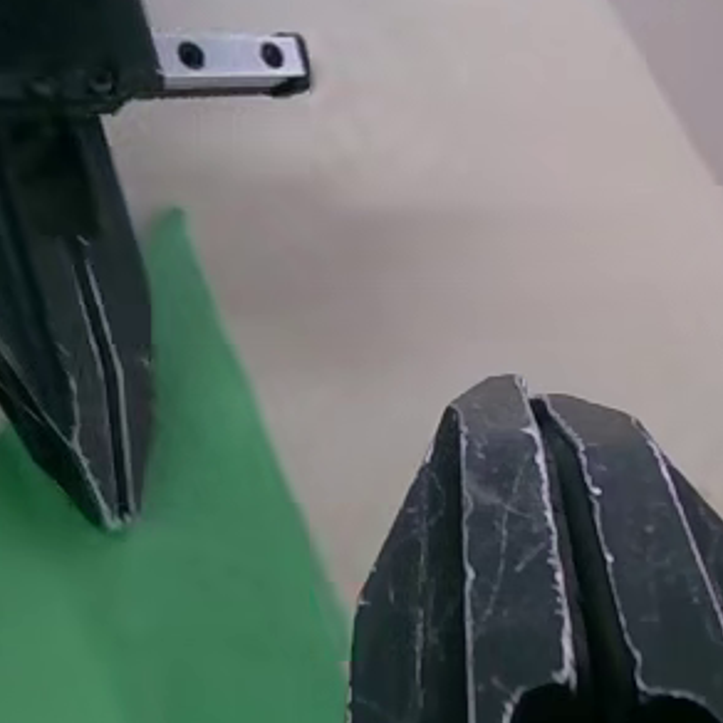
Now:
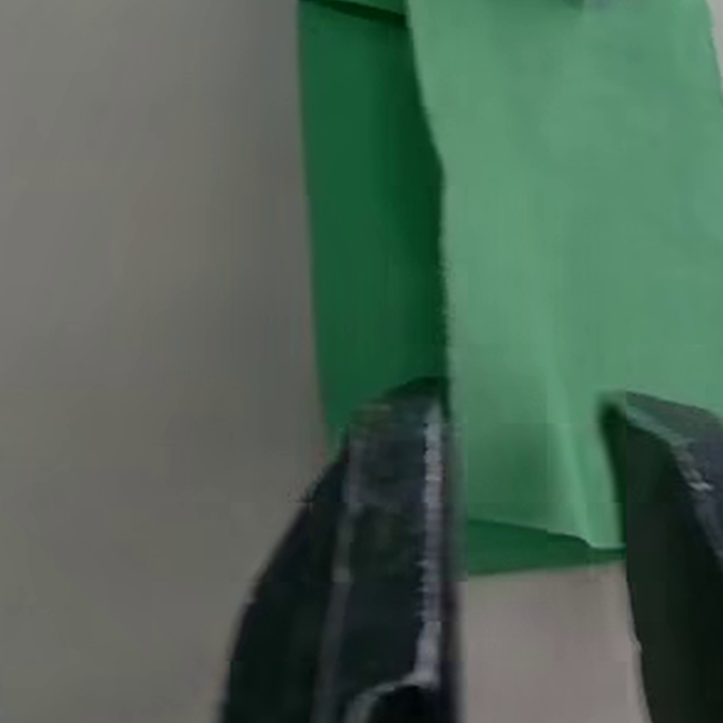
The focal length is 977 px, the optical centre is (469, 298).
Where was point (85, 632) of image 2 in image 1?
out of view
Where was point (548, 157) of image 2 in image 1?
[114, 633]
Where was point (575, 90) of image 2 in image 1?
[131, 558]
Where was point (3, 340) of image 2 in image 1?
out of view
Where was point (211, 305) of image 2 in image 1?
out of view
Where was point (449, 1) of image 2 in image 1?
out of view
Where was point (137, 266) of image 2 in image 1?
out of view
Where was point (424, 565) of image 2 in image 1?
on the gripper
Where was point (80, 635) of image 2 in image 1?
out of view
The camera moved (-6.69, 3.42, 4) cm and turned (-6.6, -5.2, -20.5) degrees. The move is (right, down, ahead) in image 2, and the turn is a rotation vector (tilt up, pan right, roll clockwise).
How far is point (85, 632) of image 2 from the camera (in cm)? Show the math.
Same point in image 1: out of view, so can't triangulate
Depth by eye ~ 8.5 cm
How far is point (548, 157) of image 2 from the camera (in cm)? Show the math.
Same point in image 1: (114, 633)
Lens distortion: small
Without the rotation = (114, 633) rotated by (6.6, 5.2, 20.5) degrees = (148, 385)
Parallax in x = 148 - 548 = -400 px
Pixels from centre = 148 - 469 = -321 px
Depth = (focal length * move right - pixels from centre * move ahead) / parallax = (977 * (-6.69) - (-321) * 4) / (-400) = (-6536.13 - (-1284)) / (-400) = -5252.13 / (-400) = 13.1 cm
